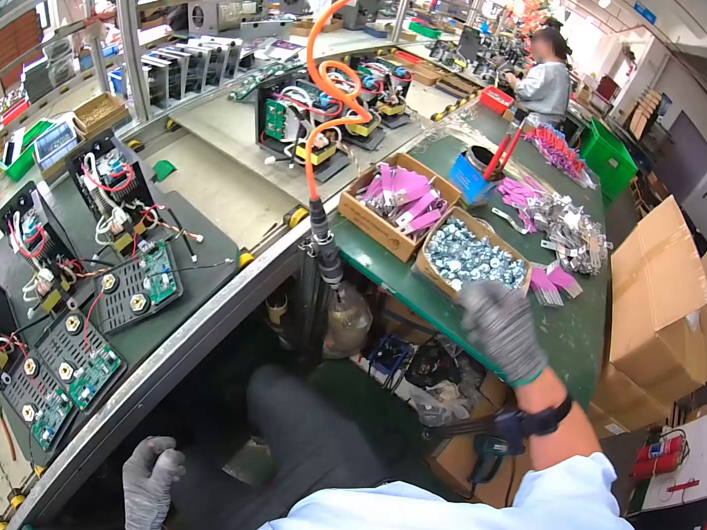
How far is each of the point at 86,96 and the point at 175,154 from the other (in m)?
0.923

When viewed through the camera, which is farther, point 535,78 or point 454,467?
point 535,78

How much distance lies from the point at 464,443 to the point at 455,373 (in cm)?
26.7

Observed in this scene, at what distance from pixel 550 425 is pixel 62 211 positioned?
3.323ft

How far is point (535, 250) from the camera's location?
0.672 metres

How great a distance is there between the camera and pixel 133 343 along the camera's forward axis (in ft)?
1.238

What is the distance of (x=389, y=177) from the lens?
58.6 centimetres

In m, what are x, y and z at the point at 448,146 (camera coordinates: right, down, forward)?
(0.279, -0.346, 0.815)

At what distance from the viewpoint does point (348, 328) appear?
0.884m

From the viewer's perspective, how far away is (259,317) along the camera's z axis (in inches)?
51.86

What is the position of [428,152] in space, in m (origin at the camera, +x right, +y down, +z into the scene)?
(0.203, -0.303, 0.772)

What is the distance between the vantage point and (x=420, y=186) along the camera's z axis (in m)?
0.582

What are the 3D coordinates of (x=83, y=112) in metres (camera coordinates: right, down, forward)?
(-0.870, -0.520, 0.607)

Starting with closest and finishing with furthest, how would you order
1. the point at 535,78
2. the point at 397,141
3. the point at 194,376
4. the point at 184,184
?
1. the point at 184,184
2. the point at 397,141
3. the point at 194,376
4. the point at 535,78

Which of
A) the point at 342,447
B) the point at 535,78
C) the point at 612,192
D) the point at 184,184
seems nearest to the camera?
the point at 342,447

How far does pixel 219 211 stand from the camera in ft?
2.101

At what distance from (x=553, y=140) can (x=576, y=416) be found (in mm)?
1168

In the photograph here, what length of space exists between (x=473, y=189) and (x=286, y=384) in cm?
57.3

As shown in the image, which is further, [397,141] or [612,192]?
[612,192]

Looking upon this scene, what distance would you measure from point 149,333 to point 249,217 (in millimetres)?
334

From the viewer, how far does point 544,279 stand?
23.37 inches

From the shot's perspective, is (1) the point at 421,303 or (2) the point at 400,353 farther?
(2) the point at 400,353

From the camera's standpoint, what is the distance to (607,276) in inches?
27.96
